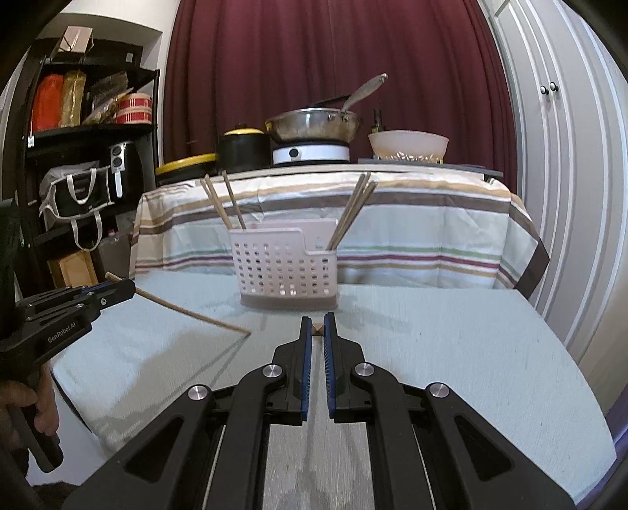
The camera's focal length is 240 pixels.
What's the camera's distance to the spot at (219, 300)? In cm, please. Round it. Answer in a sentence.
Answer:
The depth of the spot at (219, 300) is 46 cm.
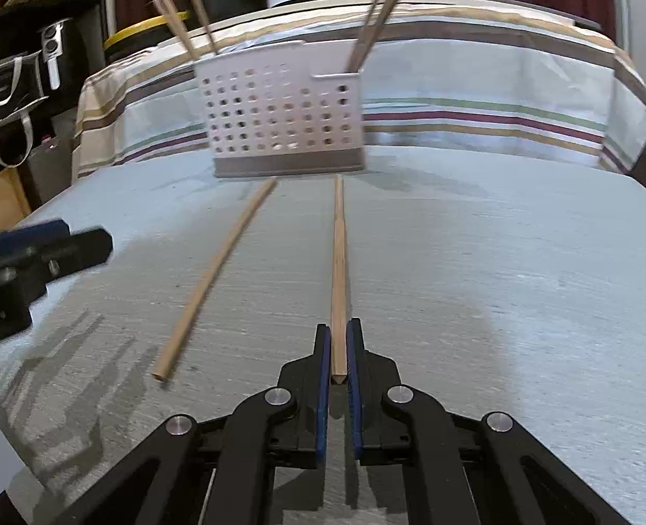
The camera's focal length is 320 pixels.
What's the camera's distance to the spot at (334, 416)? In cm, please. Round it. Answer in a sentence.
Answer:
The depth of the spot at (334, 416) is 12 cm.
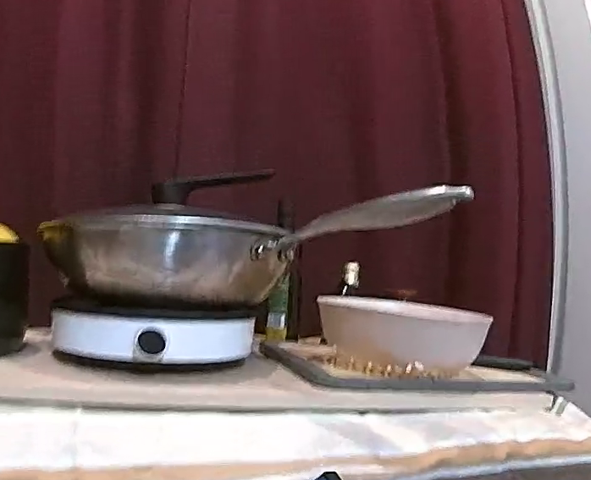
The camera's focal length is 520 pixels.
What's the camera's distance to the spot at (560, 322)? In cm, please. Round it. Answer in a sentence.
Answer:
The depth of the spot at (560, 322) is 110 cm.
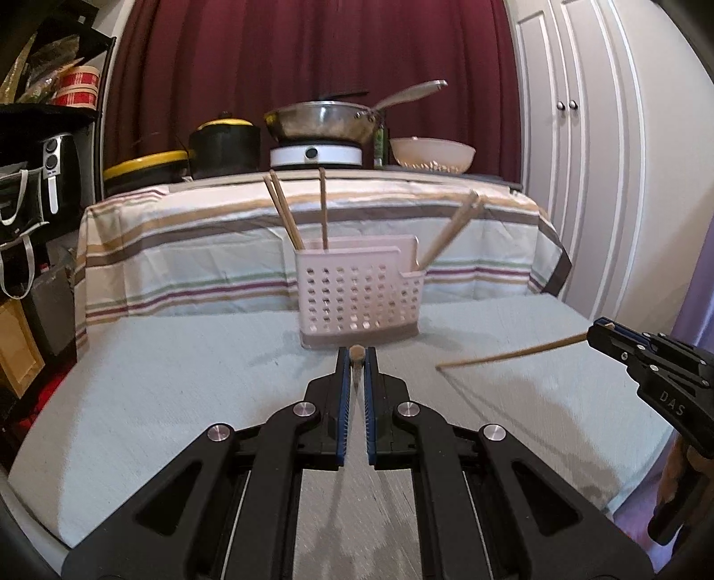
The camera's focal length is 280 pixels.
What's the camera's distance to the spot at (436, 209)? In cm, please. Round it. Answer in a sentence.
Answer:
The depth of the spot at (436, 209) is 56 cm.
